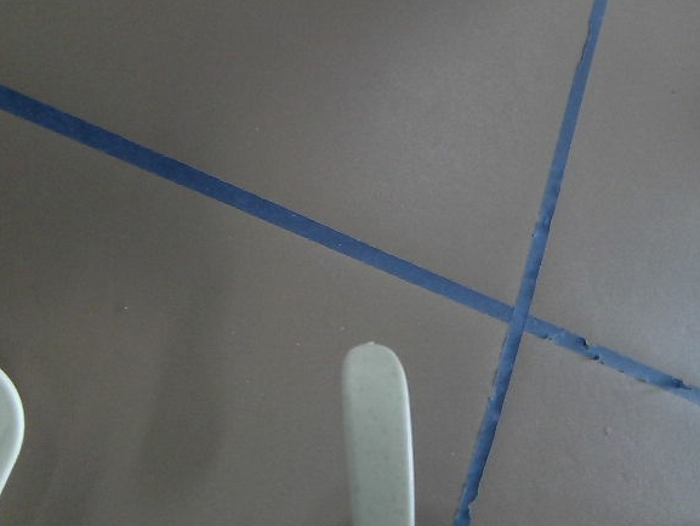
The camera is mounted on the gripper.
[INFO] range delta the surface at (516, 451) minus the surface at (205, 16) (centimeters): 4.1
[INFO] measured distance the surface at (288, 255) to the surface at (205, 16) (centimeters): 12.2
[INFO] farther target (the surface at (288, 255), the surface at (699, 358)): surface at (699, 358)
